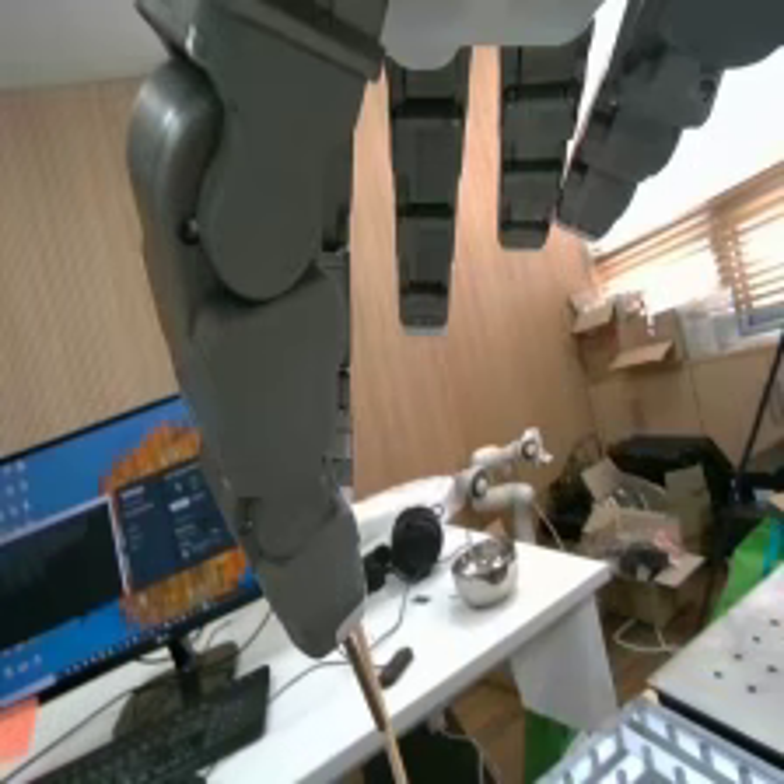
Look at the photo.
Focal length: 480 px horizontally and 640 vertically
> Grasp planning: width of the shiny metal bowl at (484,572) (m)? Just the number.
0.099
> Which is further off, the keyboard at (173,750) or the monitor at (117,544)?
monitor
